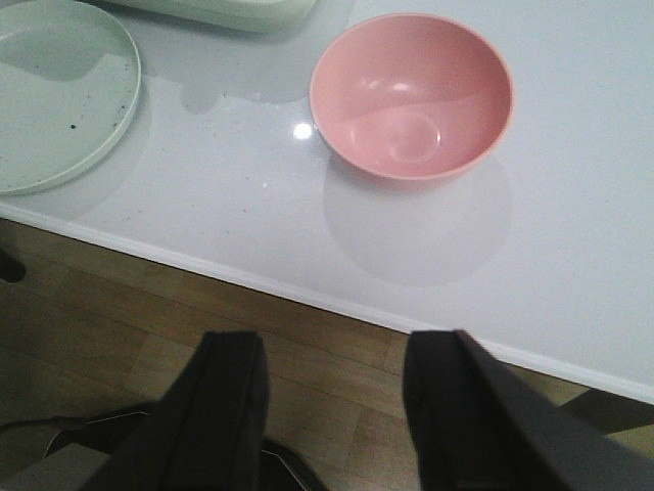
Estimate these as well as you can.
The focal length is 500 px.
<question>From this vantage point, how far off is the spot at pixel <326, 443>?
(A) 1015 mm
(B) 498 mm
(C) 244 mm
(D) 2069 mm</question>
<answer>A</answer>
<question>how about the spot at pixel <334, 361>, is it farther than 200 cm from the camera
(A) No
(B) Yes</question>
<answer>A</answer>
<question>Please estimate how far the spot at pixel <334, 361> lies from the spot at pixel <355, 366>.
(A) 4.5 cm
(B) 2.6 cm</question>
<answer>A</answer>
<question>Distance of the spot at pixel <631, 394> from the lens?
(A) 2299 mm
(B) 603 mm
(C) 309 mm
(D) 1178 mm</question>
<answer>C</answer>
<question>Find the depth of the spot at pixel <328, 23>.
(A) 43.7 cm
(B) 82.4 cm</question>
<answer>A</answer>
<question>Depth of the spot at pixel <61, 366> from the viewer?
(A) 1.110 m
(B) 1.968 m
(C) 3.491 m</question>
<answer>A</answer>
